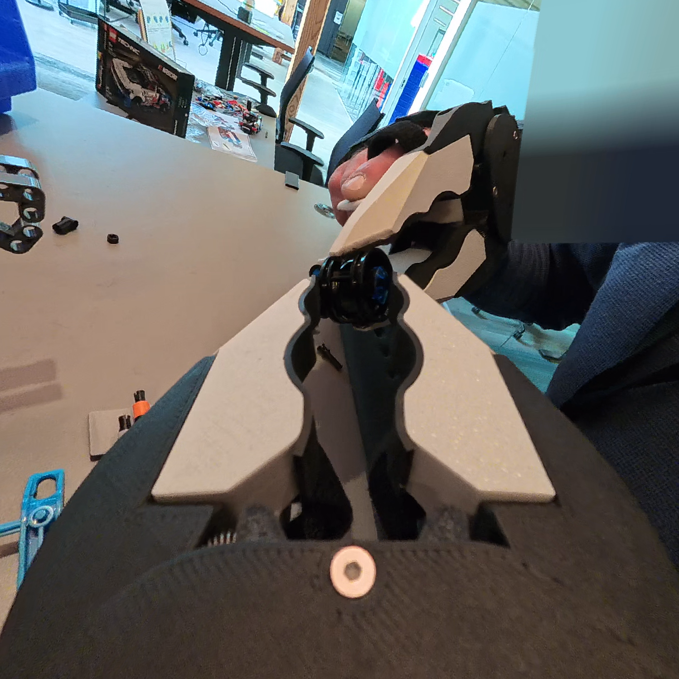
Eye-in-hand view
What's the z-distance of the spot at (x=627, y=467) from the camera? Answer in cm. 20 centimetres.
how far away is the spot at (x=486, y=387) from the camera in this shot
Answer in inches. I'd estimate 3 inches.
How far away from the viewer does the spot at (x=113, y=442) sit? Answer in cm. 18 centimetres.
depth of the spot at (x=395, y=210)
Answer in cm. That's 15 centimetres.
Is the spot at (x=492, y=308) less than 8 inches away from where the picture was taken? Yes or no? no
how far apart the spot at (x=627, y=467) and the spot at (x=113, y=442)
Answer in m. ~0.27 metres
